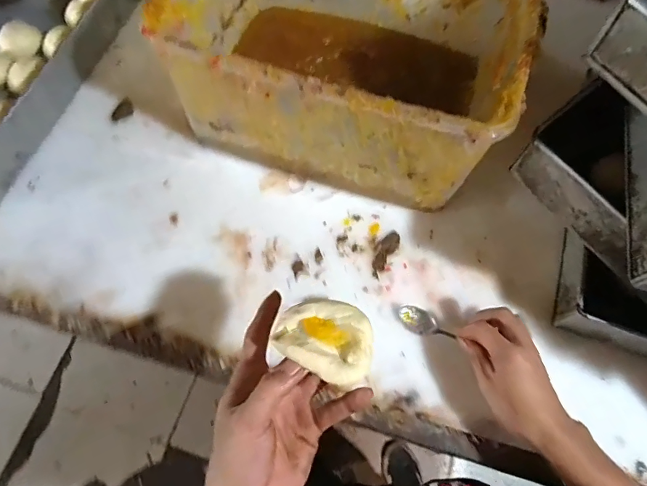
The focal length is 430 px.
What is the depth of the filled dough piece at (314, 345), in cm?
31.0
